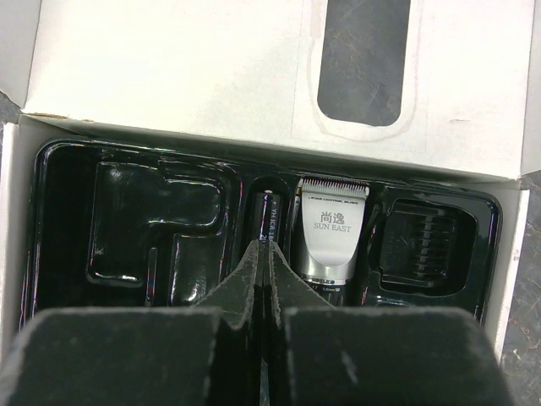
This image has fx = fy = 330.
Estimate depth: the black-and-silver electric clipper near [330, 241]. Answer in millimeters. about 190 mm
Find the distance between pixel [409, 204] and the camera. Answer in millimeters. about 190 mm
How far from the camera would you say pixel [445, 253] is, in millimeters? about 195 mm
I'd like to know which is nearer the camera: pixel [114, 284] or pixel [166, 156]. pixel [166, 156]
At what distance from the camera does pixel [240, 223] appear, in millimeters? about 180 mm
